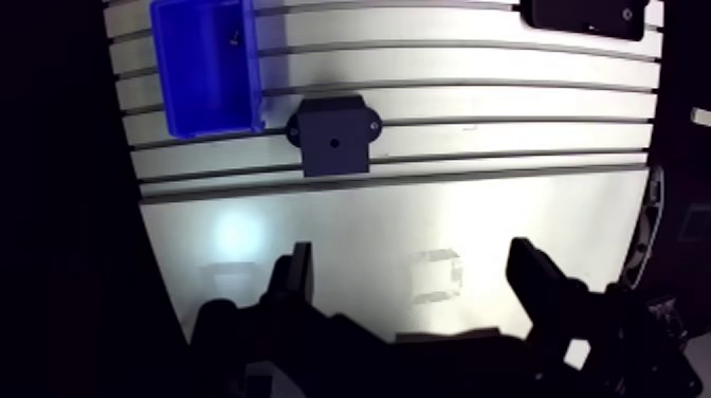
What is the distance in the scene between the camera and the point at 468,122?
50.4 cm

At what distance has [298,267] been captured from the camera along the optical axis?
0.142 meters

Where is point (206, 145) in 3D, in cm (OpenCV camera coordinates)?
(-17.3, -7.5, 50.5)

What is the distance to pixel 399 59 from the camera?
46.5cm

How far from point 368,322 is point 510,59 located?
1.465ft

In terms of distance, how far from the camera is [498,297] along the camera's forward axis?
62.4cm

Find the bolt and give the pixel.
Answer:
(235, 37)

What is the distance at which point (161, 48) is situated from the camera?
0.377 metres

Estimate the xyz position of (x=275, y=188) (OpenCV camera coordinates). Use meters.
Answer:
(-0.085, -0.019, 0.531)

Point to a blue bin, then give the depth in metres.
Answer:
[206,66], 0.459 metres

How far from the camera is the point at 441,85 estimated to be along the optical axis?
48.3 cm

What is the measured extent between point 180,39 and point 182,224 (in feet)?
0.833

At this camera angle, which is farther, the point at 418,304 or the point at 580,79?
the point at 418,304

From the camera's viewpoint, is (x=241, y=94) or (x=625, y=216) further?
(x=625, y=216)

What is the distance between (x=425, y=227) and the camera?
558mm

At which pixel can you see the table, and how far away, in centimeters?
(477, 212), 54.9 centimeters

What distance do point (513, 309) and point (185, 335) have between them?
1.861 feet

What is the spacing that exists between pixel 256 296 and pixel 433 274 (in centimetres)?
27.0

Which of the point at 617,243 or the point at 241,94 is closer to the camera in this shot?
the point at 241,94

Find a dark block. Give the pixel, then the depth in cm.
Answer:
(333, 136), 43.4 cm

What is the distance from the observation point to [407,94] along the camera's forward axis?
1.590ft
